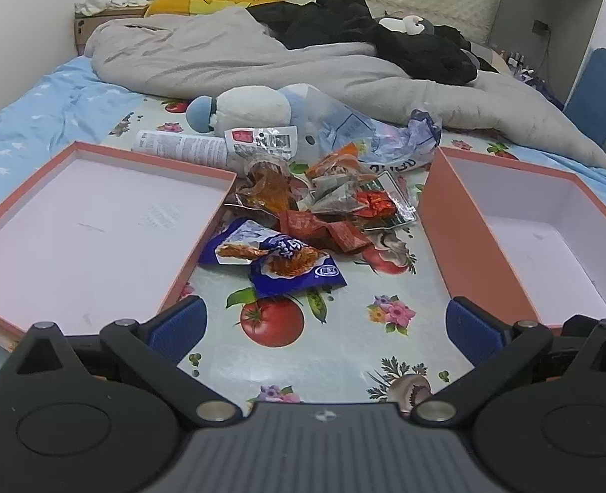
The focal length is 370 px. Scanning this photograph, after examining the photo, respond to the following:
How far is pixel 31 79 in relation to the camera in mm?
1232

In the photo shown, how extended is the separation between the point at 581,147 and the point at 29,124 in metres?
1.413

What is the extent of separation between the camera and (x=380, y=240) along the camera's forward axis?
52.1cm

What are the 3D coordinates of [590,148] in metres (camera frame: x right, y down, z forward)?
(0.841, -0.270, 0.830)

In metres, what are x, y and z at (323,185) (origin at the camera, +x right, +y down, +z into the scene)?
(0.027, -0.083, 0.505)

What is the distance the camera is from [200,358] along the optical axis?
0.347 metres

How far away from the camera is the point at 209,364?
0.344m

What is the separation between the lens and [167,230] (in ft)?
1.536

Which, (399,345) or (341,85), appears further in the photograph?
(341,85)

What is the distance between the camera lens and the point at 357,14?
1.006 metres

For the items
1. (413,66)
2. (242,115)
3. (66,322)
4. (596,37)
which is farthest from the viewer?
(596,37)

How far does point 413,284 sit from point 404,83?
21.86 inches

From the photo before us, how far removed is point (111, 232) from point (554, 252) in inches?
27.40

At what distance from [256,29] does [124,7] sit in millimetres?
1014

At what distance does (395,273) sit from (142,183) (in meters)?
0.391

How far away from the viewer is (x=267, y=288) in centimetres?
41.5

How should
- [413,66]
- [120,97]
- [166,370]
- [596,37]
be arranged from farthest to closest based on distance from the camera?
[596,37], [413,66], [120,97], [166,370]

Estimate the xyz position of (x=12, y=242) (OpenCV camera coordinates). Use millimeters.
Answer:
(-397, 5, 396)

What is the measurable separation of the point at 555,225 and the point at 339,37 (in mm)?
743

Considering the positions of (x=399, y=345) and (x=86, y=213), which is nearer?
(x=399, y=345)

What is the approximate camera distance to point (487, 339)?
0.347 feet

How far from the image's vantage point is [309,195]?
0.555 meters

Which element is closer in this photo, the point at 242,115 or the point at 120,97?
the point at 242,115
